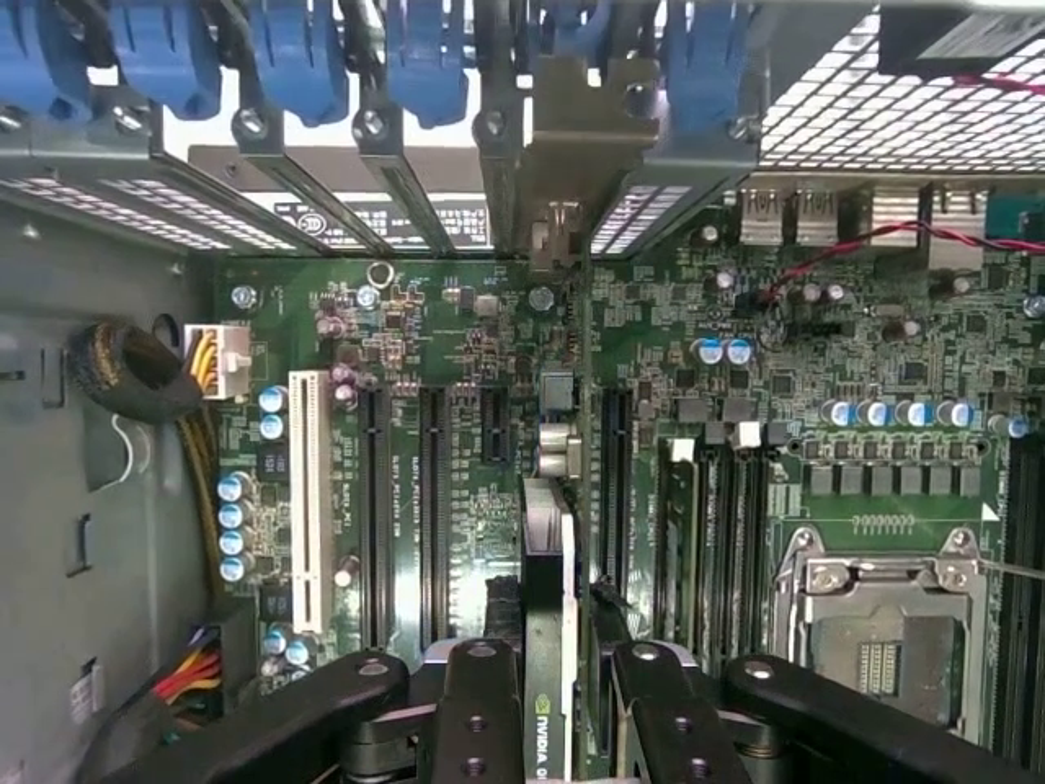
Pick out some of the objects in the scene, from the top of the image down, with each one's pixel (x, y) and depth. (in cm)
blue plastic clip: [572, 36], 9.6 cm
blue plastic clip: [165, 49], 9.2 cm
blue plastic clip: [299, 59], 9.2 cm
blue plastic clip: [704, 61], 9.2 cm
blue plastic clip: [426, 79], 9.6 cm
blue capacitor: [706, 350], 20.9 cm
blue capacitor: [738, 351], 21.0 cm
black memory slot: [374, 404], 21.5 cm
black memory slot: [435, 412], 21.7 cm
black memory slot: [616, 414], 21.6 cm
blue capacitor: [271, 427], 21.0 cm
white pci slot: [309, 430], 20.8 cm
black memory slot: [495, 443], 21.6 cm
green computer motherboard: [817, 477], 21.8 cm
blue capacitor: [232, 487], 21.1 cm
blue capacitor: [234, 569], 21.4 cm
black memory slot: [753, 583], 22.2 cm
blue capacitor: [275, 641], 21.6 cm
black memory slot: [1021, 662], 22.6 cm

